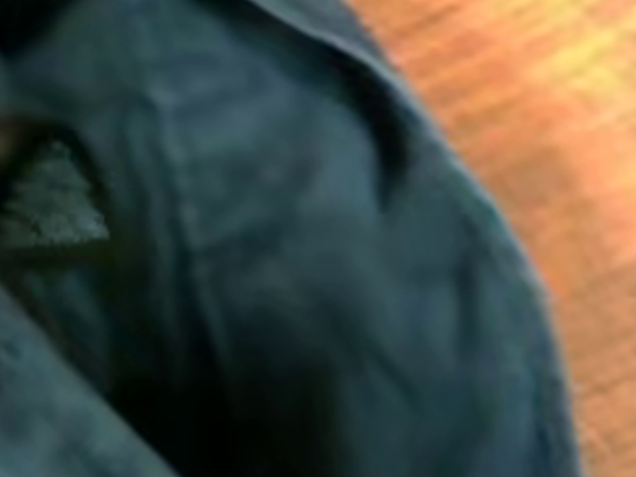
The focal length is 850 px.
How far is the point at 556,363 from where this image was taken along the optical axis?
3.70 inches

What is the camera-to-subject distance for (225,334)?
9.4cm

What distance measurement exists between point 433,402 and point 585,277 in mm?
23

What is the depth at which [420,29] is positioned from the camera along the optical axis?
101 mm

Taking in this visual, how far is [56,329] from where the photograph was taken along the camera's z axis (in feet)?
0.299

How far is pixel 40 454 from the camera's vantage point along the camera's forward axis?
0.081 m

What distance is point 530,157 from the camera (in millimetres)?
98

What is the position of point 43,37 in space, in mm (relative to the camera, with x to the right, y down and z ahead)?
(-31, -23, 96)

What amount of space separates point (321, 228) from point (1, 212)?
35mm

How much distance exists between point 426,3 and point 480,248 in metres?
0.031

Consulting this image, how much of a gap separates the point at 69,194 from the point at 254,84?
0.024m

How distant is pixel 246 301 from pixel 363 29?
0.034 metres

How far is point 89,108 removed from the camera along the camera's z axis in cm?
9.6

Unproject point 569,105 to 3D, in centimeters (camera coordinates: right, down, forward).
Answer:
(2.9, -1.5, 9.7)

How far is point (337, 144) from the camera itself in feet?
0.309

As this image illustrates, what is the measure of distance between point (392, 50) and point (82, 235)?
0.042 m

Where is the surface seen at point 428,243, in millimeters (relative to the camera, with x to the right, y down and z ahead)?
(12, 1, 92)

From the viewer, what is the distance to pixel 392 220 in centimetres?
9.3
